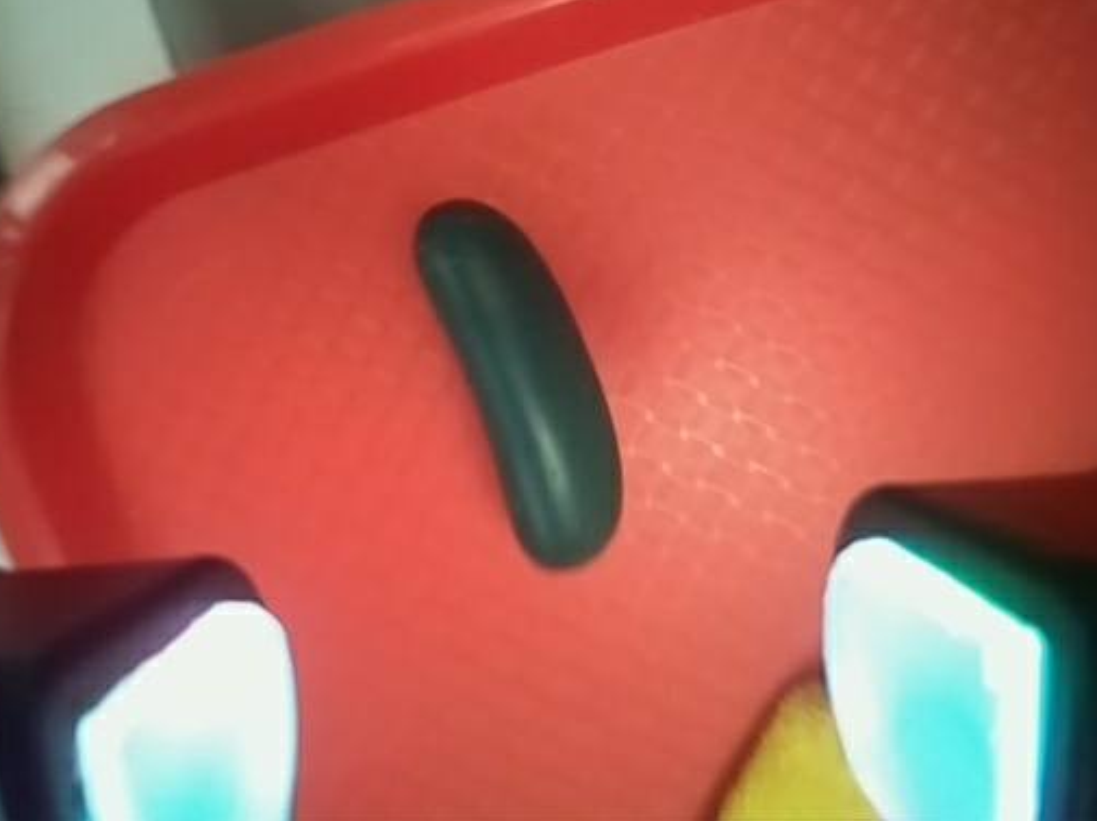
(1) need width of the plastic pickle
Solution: approx. 24 millimetres
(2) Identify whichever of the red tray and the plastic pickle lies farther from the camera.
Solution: the red tray
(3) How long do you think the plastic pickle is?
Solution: approx. 79 millimetres
